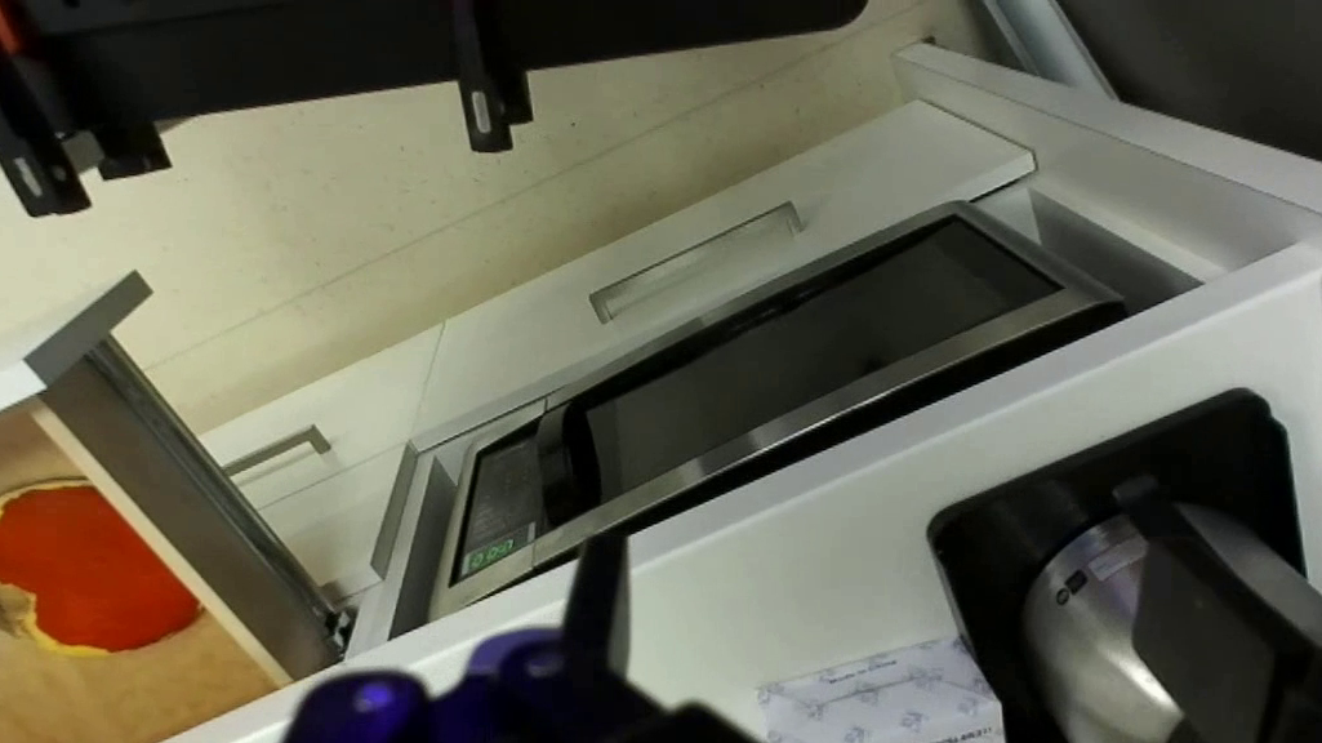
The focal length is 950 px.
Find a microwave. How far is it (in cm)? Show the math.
Position in the image: (939, 301)
Edges: (448, 516), (1052, 254)
Size in the image = √((1052 − 448)² + (516 − 254)²) = 658 px
True size ≈ 54.9 cm
Distance from the camera = focal length × true size / size in the image = 950 × 54.9 / 658 = 79.3 cm
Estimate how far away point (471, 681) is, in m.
0.119
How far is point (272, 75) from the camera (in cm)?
45.4
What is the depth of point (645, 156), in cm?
134.4
